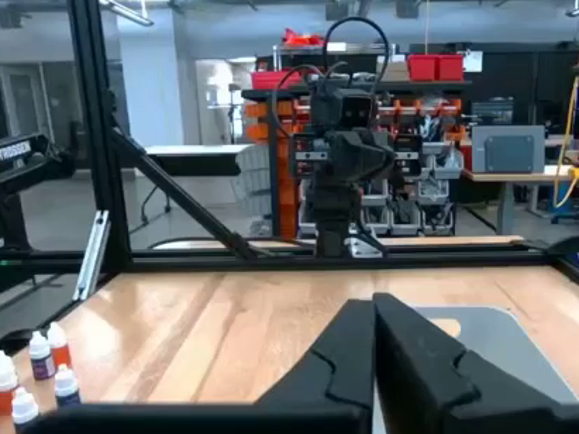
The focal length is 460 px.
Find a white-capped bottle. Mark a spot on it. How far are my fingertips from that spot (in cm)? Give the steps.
Where the fingertips would meet: at (372, 311), depth ≈ 10.9 cm
White-capped bottle: at (38, 347), depth ≈ 45.2 cm
Ahead = object depth - fingertip depth = 45.2 - 10.9 = 34.3 cm
Right of the fingertips ≈ -29.9 cm
Down from the fingertips ≈ 9.5 cm
Distance = √(ahead² + right² + down²) = √(34.3² + (-29.9)² + 9.5²) = 46.5 cm
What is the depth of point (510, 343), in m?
0.370
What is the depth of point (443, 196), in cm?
227.5
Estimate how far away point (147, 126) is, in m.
5.048
